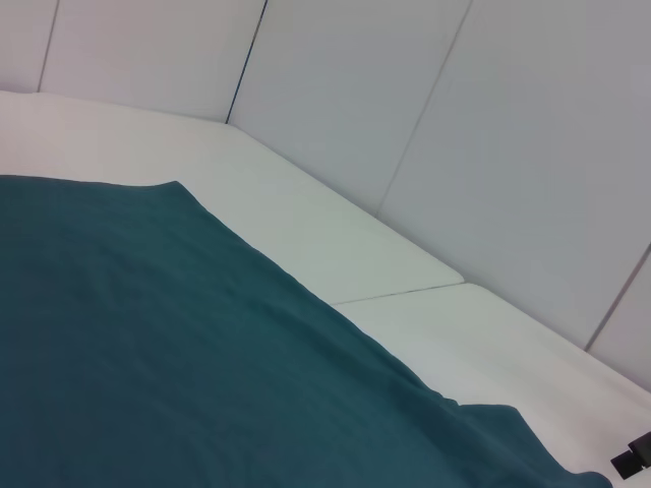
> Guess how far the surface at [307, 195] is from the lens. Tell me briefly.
981 mm or so.
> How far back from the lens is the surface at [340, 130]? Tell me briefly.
1065 mm, roughly.
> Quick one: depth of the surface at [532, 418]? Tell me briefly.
Roughly 596 mm.
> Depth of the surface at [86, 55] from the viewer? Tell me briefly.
Somewhere near 935 mm.
